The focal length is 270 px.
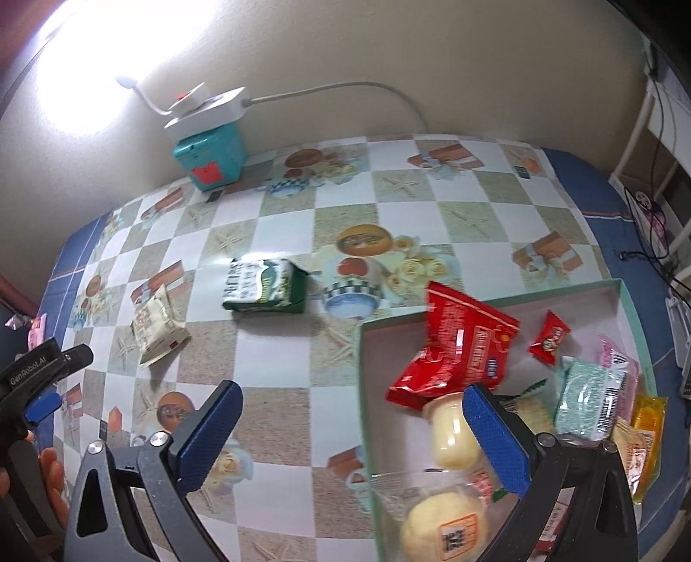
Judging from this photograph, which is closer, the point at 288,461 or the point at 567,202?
the point at 288,461

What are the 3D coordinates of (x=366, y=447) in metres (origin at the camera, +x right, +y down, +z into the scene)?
(0.010, 0.086, 0.144)

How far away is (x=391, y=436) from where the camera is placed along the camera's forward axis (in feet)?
0.56

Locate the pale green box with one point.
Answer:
[616, 284]

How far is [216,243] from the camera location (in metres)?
0.27

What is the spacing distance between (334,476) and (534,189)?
38.9 cm

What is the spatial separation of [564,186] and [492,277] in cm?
24.4

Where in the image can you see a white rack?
[671,124]

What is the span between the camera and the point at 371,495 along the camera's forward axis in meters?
0.13

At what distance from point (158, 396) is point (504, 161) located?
1.656ft

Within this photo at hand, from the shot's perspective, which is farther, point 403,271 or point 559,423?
point 403,271

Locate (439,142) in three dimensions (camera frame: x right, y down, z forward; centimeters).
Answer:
(12.3, -22.4, 30.4)

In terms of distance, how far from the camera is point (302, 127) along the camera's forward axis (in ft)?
1.04

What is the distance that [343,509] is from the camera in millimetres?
149

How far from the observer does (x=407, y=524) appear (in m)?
0.11

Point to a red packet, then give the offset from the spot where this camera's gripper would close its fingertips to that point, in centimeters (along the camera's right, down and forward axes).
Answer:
(462, 352), offset (6.6, -0.8, 1.8)

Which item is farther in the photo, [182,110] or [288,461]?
[182,110]

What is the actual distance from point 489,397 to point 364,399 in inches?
3.73

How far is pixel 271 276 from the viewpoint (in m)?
0.21

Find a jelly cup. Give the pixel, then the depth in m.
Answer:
(454, 437), 0.130 m

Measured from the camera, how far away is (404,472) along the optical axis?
0.513ft
